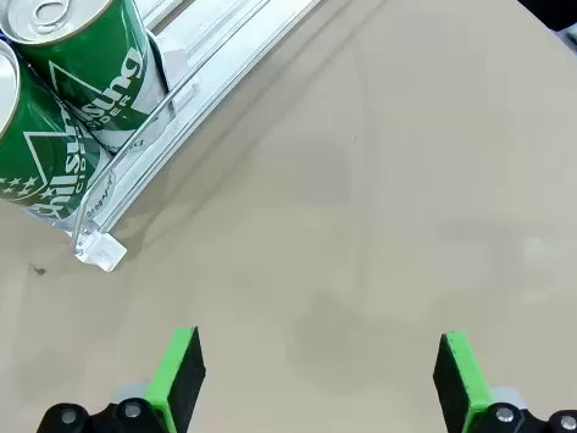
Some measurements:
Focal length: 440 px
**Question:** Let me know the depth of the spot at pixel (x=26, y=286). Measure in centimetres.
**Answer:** 24.7 centimetres

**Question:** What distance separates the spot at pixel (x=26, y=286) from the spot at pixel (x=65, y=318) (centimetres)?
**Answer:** 3.5 centimetres

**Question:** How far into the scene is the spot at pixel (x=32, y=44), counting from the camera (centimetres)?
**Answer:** 12.7 centimetres

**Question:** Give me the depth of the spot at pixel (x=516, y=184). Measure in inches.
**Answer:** 11.4 inches

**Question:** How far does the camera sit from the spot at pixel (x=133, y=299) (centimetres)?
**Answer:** 25.4 centimetres

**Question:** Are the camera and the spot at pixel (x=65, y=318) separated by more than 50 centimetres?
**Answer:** no

